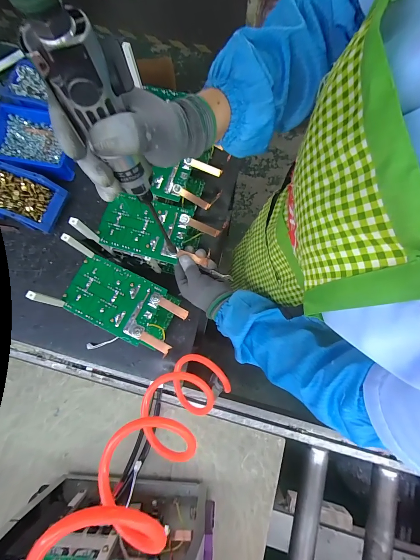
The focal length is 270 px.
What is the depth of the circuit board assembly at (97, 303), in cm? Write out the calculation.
Endpoints: (28, 291), (169, 352)
Real size ≈ 26.1 cm
Apparent size = √((169 - 28)² + (352 - 291)²) = 154 px
Depth = focal length · real size / apparent size = 270 · 26.1 / 154 = 45.8 cm
